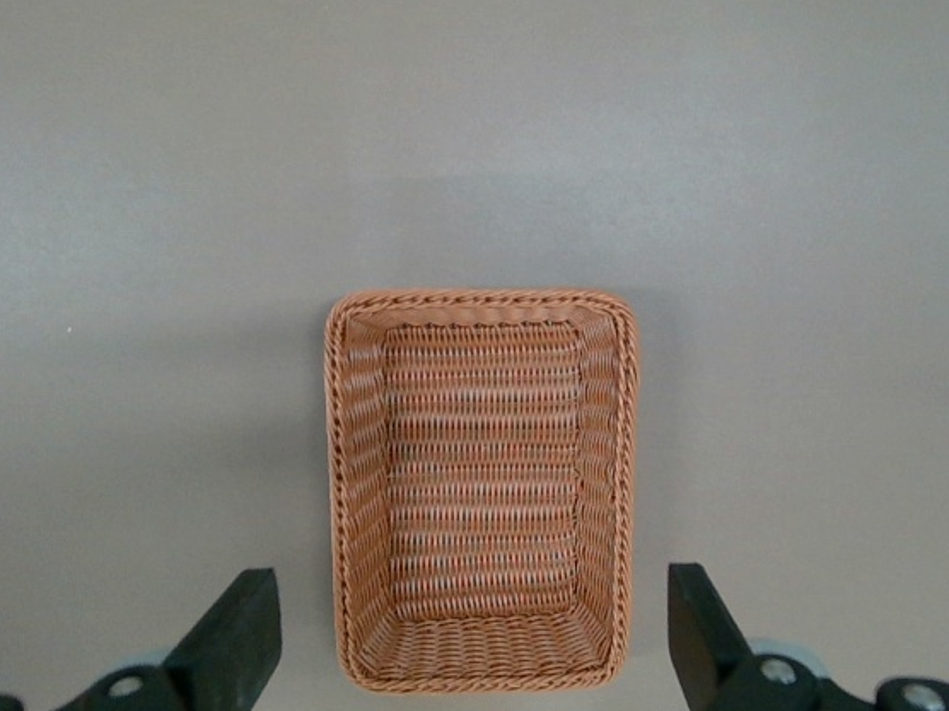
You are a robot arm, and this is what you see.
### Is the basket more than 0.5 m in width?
no

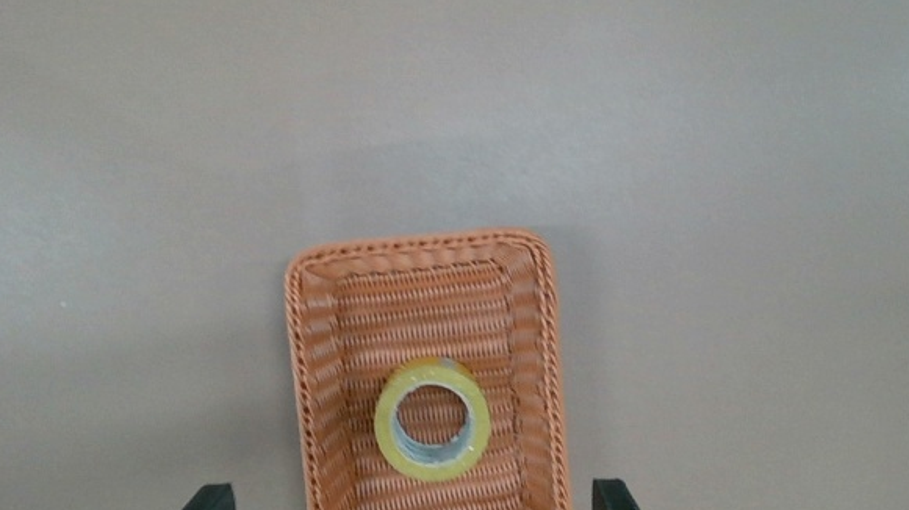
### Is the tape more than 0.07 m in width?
yes

